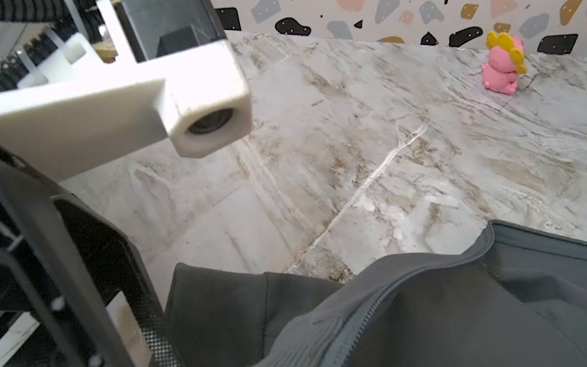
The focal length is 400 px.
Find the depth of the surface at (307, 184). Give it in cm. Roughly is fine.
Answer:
roughly 35 centimeters
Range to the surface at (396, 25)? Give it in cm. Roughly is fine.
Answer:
roughly 60 centimeters
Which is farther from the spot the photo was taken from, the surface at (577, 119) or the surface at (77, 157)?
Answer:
the surface at (577, 119)
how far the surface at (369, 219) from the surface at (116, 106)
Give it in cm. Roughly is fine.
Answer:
roughly 24 centimeters
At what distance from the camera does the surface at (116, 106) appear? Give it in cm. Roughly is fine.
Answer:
roughly 13 centimeters
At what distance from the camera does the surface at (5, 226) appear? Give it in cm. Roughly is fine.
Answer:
roughly 9 centimeters
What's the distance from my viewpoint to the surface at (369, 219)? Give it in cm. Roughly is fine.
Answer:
roughly 33 centimeters
